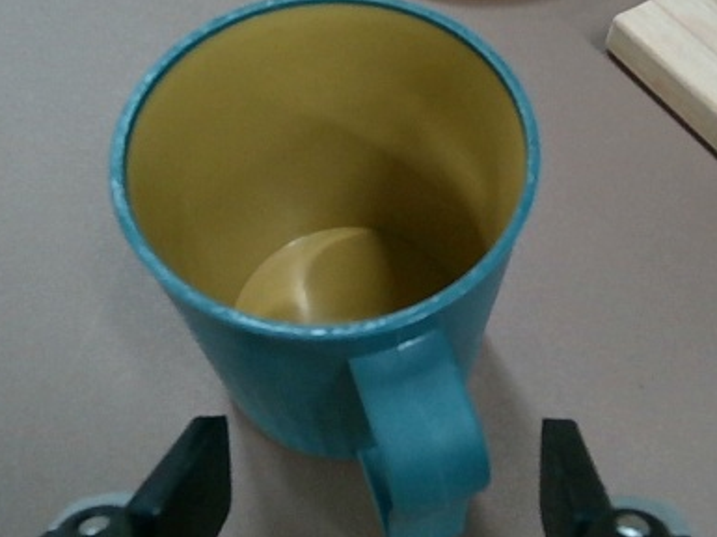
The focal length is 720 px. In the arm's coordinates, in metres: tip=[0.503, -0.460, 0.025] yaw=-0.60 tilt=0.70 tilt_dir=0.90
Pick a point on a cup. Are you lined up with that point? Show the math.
Cup: at (324, 166)
Spot straight below the gripper: (383, 475)
Gap right in the image ≈ -0.017 m
Gap up in the image ≈ 0.084 m
Image right, in the arm's axes = (cos(yaw), sin(yaw)) = (cos(-0.60), sin(-0.60)) = (0.825, -0.565)
Image up, in the arm's axes = (-sin(yaw), cos(yaw)) = (0.565, 0.825)
Move = gap right × image right + gap up × image up = -0.017 × (0.825, -0.565) + 0.084 × (0.565, 0.825) = (0.033, 0.079) m
New position = tip + move = (0.503, -0.460) + (0.033, 0.079) = (0.536, -0.381) m
Distance to move = √(0.033² + 0.079²) = 0.086 m
Lined up (within 0.02 m)? 0.086 ≥ 0.02, so no
